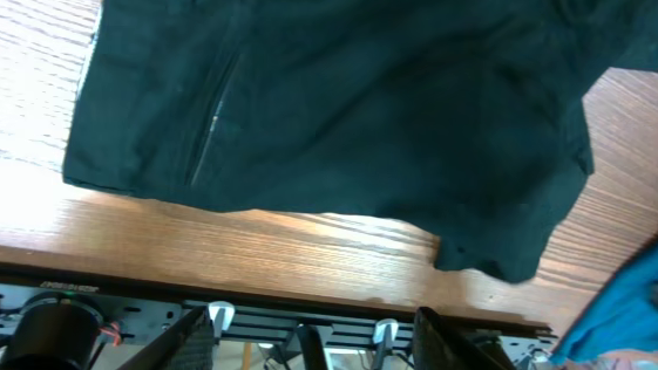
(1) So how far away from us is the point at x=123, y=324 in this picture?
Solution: 34.8 centimeters
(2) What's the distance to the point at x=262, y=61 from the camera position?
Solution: 25.4 centimeters
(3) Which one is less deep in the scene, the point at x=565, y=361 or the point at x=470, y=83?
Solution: the point at x=470, y=83
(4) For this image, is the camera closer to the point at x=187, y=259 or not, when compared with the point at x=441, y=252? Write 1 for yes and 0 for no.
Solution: 1
